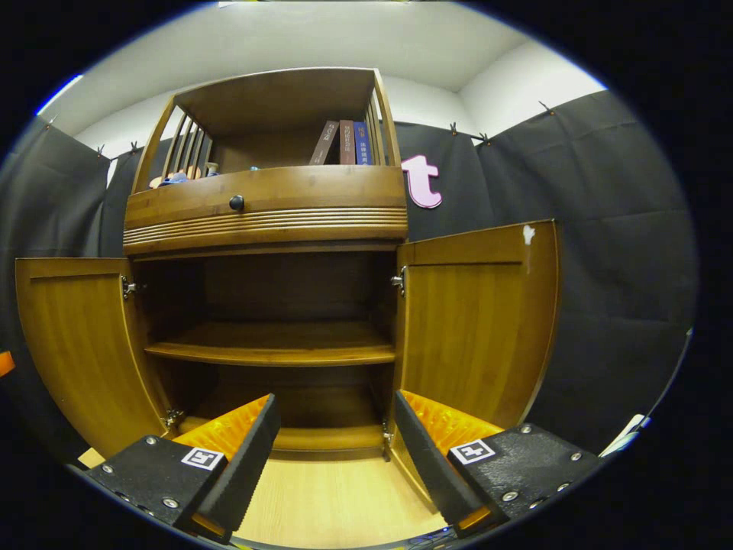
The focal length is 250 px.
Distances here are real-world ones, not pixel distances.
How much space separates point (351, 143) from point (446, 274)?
574 mm

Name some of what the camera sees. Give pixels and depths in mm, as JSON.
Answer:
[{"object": "wooden shoe cabinet", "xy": [269, 206], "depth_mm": 377}, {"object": "dark knob", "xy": [236, 202], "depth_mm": 348}]

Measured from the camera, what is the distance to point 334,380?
837 mm

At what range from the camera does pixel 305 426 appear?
54.7 centimetres

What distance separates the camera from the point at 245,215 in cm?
36.9

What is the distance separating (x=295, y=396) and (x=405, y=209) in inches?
29.44

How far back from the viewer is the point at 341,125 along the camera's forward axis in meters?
0.630

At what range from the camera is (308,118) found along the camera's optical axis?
0.694m

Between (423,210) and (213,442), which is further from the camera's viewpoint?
(423,210)

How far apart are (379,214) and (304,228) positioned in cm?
13.0

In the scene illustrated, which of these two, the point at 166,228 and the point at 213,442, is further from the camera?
the point at 166,228

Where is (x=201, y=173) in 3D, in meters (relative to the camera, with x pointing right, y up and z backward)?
(-0.616, 0.458, -0.707)

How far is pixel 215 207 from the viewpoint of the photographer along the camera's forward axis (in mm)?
360

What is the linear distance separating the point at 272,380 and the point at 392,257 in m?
0.707

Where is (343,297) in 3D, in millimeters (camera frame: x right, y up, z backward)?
(-80, -89, -838)

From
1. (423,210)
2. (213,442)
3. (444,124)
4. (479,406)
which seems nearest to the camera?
(213,442)

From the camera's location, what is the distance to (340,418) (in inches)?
23.95

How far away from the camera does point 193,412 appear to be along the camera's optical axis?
47.9cm
